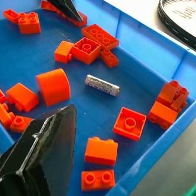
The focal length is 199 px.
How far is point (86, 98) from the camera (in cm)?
24.8
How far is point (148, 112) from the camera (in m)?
0.24
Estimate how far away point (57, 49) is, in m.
0.28
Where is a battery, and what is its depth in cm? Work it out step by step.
Position in the image: (102, 85)
Endpoints: (85, 79), (118, 92)
Size in the image = sqrt((118 - 85)^2 + (92 - 79)^2) = 35 px
Physical size ≈ 4.6 cm
Distance from the camera = focal length * physical size / size in the image = 199 * 4.6 / 35 = 26.2 cm
